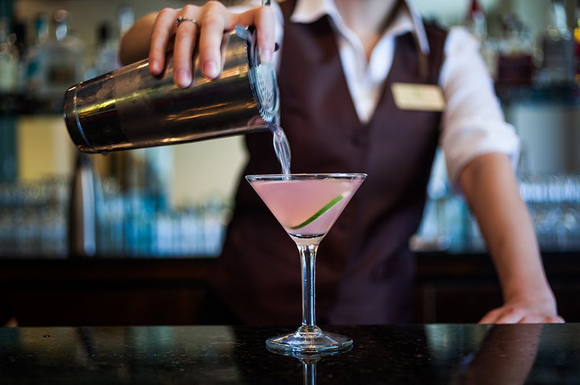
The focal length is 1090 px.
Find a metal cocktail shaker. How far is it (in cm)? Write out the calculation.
Pixel: (173, 106)
Edge pixels: (65, 122), (275, 83)
Size in the image = √((275 - 65)² + (122 - 83)²) = 214 px
Actual size ≈ 18.5 cm
Distance = focal length · actual size / size in the image = 1090 · 18.5 / 214 = 94.2 cm
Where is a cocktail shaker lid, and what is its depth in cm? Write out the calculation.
Pixel: (261, 77)
Edge pixels: (244, 28), (274, 123)
Size in the image = √((274 - 244)² + (123 - 28)²) = 100 px
Actual size ≈ 8.7 cm
Distance = focal length · actual size / size in the image = 1090 · 8.7 / 100 = 94.8 cm
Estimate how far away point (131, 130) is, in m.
0.951
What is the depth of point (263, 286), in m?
1.284
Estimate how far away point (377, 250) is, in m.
1.293
